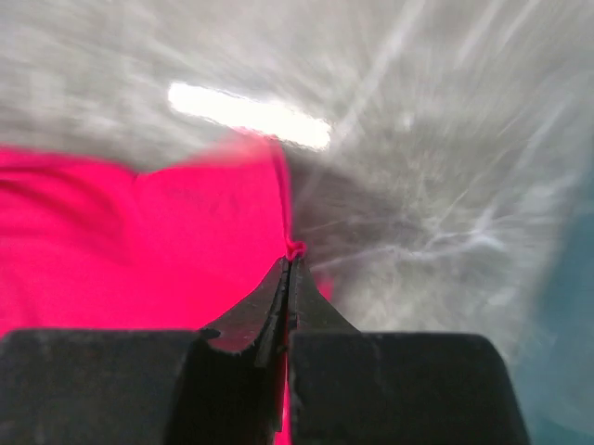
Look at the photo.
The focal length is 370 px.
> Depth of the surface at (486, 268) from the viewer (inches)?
9.9 inches.
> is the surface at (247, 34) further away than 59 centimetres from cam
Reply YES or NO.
NO
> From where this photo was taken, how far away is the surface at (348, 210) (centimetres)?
Close to 27.0 centimetres.
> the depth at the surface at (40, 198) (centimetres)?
It's roughly 32.7 centimetres from the lens.
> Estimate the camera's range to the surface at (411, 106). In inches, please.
9.6 inches, roughly.
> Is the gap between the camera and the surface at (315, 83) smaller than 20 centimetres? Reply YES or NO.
NO
